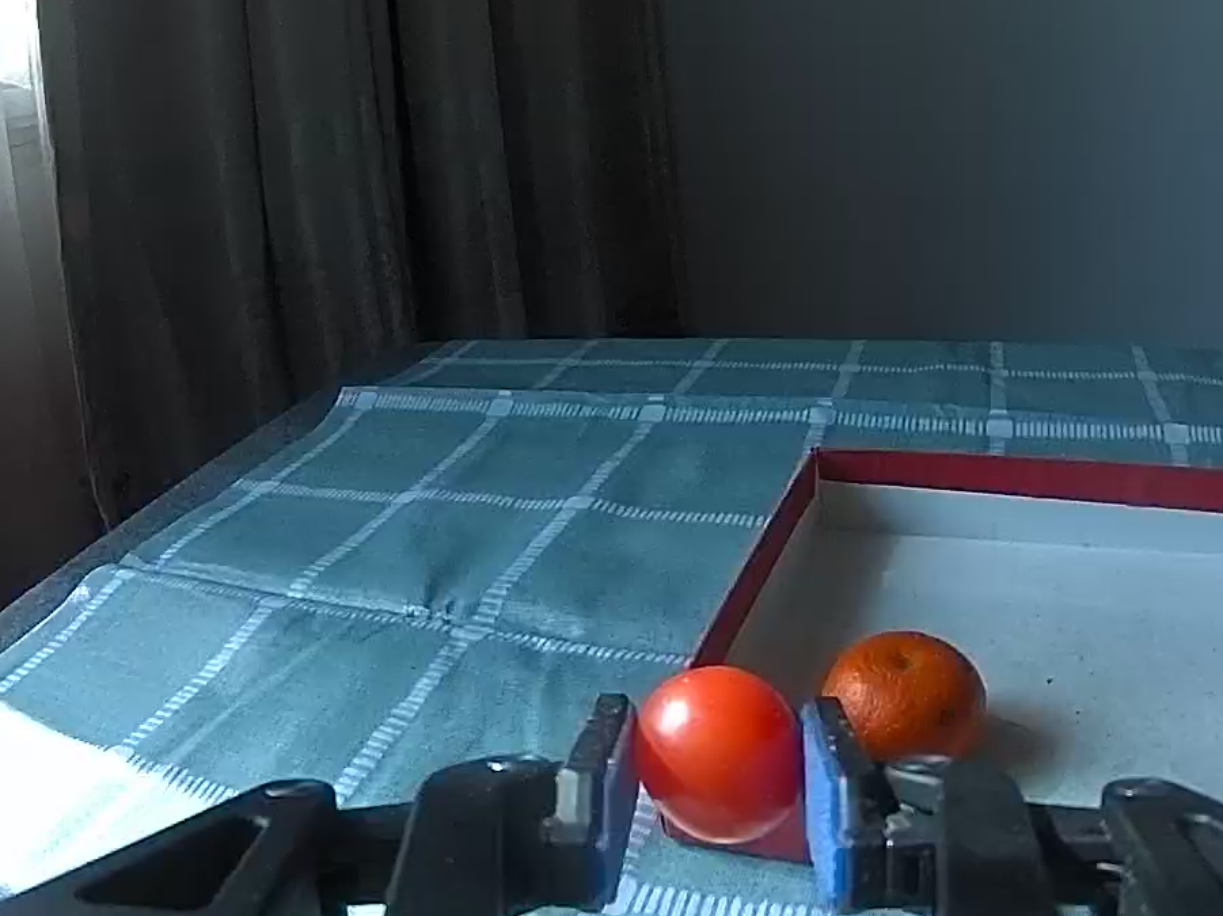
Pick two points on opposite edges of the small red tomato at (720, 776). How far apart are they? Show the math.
Actual size: about 2.5 cm
Endpoints: (715, 665), (724, 843)
Size in the image = sqrt((724 - 715)^2 + (843 - 665)^2) = 178 px
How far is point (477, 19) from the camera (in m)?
0.937
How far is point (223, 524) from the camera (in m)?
0.443
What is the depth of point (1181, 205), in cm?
104.2
